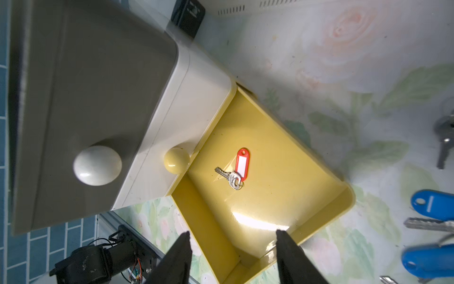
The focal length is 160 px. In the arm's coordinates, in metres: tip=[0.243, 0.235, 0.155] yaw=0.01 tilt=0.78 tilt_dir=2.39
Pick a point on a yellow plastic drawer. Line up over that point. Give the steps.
Yellow plastic drawer: at (292, 196)
Going straight down, the gripper lands at: (292, 192)
Gap right in the picture ~ -0.001 m
Gap up in the picture ~ -0.006 m
Picture right, in the arm's axes = (cos(yaw), sin(yaw)) = (cos(0.01), sin(0.01)) = (1.000, 0.010)
Picture up, in the arm's axes = (-sin(yaw), cos(yaw)) = (-0.010, 1.000)
Move = gap right * picture right + gap up * picture up = -0.001 * (1.000, 0.010) + (-0.006) * (-0.010, 1.000) = (-0.001, -0.006) m
Target = tip + move = (0.243, 0.235) + (-0.001, -0.006) = (0.242, 0.229) m
Length of the move = sqrt((-0.001)**2 + (-0.006)**2) = 0.006 m
Lined up before the move (within 0.02 m)? 0.006 < 0.02, so yes
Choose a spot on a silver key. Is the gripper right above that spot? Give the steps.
Silver key: at (234, 178)
Going straight down, the gripper lands at: (292, 192)
Gap right in the picture ~ -0.090 m
Gap up in the picture ~ 0.010 m
Picture right, in the arm's axes = (cos(yaw), sin(yaw)) = (cos(0.01), sin(0.01)) = (1.000, 0.010)
Picture up, in the arm's axes = (-sin(yaw), cos(yaw)) = (-0.010, 1.000)
Move = gap right * picture right + gap up * picture up = -0.090 * (1.000, 0.010) + 0.010 * (-0.010, 1.000) = (-0.090, 0.009) m
Target = tip + move = (0.243, 0.235) + (-0.090, 0.009) = (0.153, 0.244) m
Length of the move = sqrt((-0.090)**2 + 0.009**2) = 0.090 m
Lined up (within 0.02 m)? 0.090 >= 0.02, so no
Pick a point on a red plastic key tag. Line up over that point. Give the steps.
Red plastic key tag: at (242, 166)
Going straight down, the gripper lands at: (292, 192)
Gap right in the picture ~ -0.076 m
Gap up in the picture ~ 0.029 m
Picture right, in the arm's axes = (cos(yaw), sin(yaw)) = (cos(0.01), sin(0.01)) = (1.000, 0.010)
Picture up, in the arm's axes = (-sin(yaw), cos(yaw)) = (-0.010, 1.000)
Move = gap right * picture right + gap up * picture up = -0.076 * (1.000, 0.010) + 0.029 * (-0.010, 1.000) = (-0.076, 0.028) m
Target = tip + move = (0.243, 0.235) + (-0.076, 0.028) = (0.167, 0.263) m
Length of the move = sqrt((-0.076)**2 + 0.028**2) = 0.081 m
Lined up before the move (within 0.02 m)? 0.081 >= 0.02, so no
